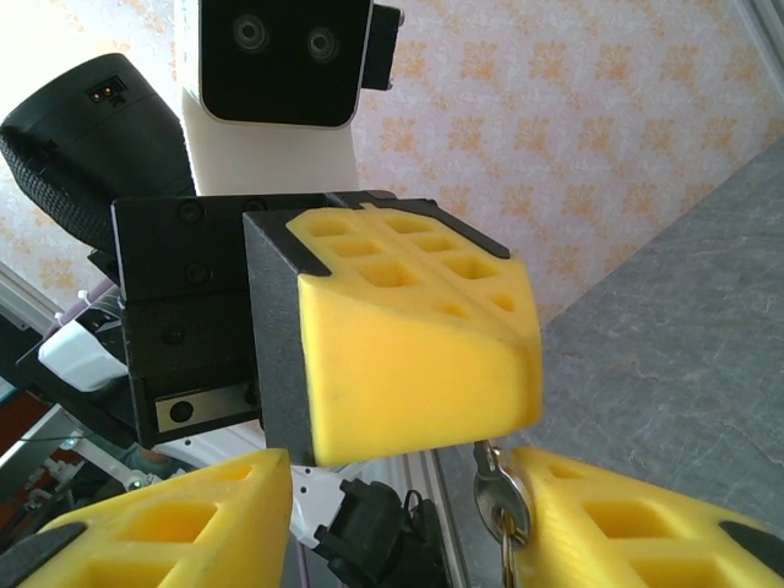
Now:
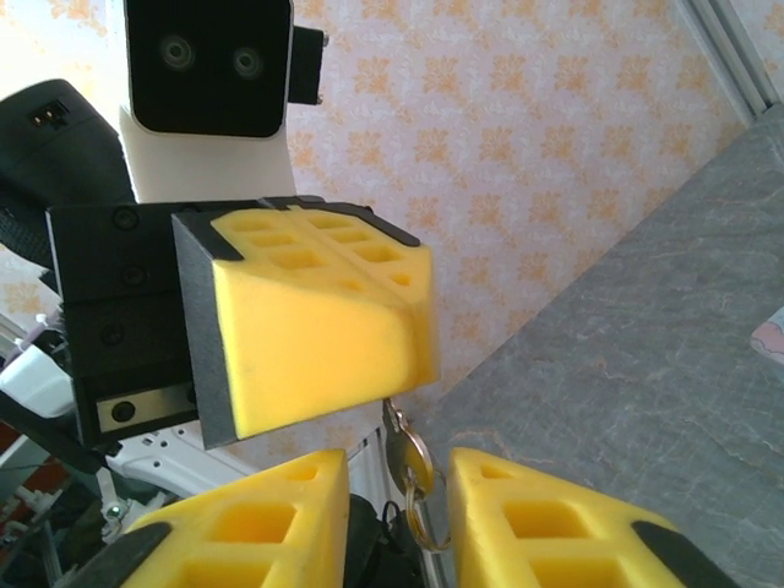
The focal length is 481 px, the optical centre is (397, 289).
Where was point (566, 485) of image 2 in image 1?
on the gripper
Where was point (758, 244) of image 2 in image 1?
out of view
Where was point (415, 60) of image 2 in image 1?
[453, 45]
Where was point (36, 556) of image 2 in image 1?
hidden
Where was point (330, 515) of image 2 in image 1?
on the gripper
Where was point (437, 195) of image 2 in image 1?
[470, 184]
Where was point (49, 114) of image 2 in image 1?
[108, 90]
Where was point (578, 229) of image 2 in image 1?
[612, 224]
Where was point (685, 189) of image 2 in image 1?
[727, 185]
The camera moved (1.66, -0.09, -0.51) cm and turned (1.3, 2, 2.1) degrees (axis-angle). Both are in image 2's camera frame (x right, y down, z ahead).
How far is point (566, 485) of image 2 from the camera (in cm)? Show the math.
Match in image 1: it moves with the camera, so can't triangulate
Depth ≈ 7.4 cm
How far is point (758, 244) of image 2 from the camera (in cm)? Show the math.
Match in image 1: out of view, so can't triangulate
Depth ≈ 50.8 cm
